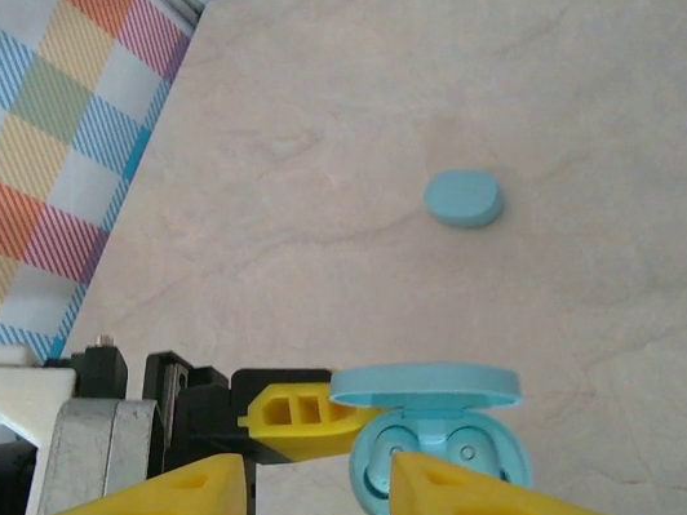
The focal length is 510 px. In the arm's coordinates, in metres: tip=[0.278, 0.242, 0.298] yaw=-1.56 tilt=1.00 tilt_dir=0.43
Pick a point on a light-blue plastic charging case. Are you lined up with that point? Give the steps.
Light-blue plastic charging case: at (473, 448)
Going straight down, the gripper lands at: (563, 502)
Error right in the picture ≈ 0.006 m (as if seen from straight overhead; perspective puts the point's pixel left of the landing spot)
Error up in the picture ≈ 0.013 m
Picture right, in the arm's axes = (cos(yaw), sin(yaw)) = (cos(-1.56), sin(-1.56)) = (0.011, -1.000)
Picture up, in the arm's axes = (-sin(yaw), cos(yaw)) = (1.000, 0.011)
Move = error right × picture right + error up × picture up = 0.006 × (0.011, -1.000) + 0.013 × (1.000, 0.011) = (0.013, -0.006) m
New position = tip + move = (0.278, 0.242) + (0.013, -0.006) = (0.291, 0.236) m
Length of the move = √(0.013² + (-0.006)²) = 0.014 m
Lined up (within 0.02 m)? 0.014 < 0.02, so yes
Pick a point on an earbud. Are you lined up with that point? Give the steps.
Earbud: at (395, 440)
Going straight down, the gripper lands at: (563, 502)
Error right in the picture ≈ -0.020 m
Error up in the picture ≈ 0.017 m
Picture right, in the arm's axes = (cos(yaw), sin(yaw)) = (cos(-1.56), sin(-1.56)) = (0.011, -1.000)
Picture up, in the arm's axes = (-sin(yaw), cos(yaw)) = (1.000, 0.011)
Move = error right × picture right + error up × picture up = -0.020 × (0.011, -1.000) + 0.017 × (1.000, 0.011) = (0.017, 0.020) m
New position = tip + move = (0.278, 0.242) + (0.017, 0.020) = (0.295, 0.262) m
Length of the move = √(0.017² + 0.020²) = 0.026 m
Lined up (within 0.02 m)? 0.026 ≥ 0.02, so no
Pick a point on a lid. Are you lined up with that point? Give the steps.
Lid: at (444, 386)
Going straight down, the gripper lands at: (563, 502)
Error right in the picture ≈ 0.008 m (as if seen from straight overhead; perspective puts the point's pixel left of the landing spot)
Error up in the picture ≈ 0.027 m
Picture right, in the arm's axes = (cos(yaw), sin(yaw)) = (cos(-1.56), sin(-1.56)) = (0.011, -1.000)
Picture up, in the arm's axes = (-sin(yaw), cos(yaw)) = (1.000, 0.011)
Move = error right × picture right + error up × picture up = 0.008 × (0.011, -1.000) + 0.027 × (1.000, 0.011) = (0.027, -0.008) m
New position = tip + move = (0.278, 0.242) + (0.027, -0.008) = (0.305, 0.234) m
Length of the move = √(0.027² + (-0.008)²) = 0.028 m
Lined up (within 0.02 m)? 0.028 ≥ 0.02, so no
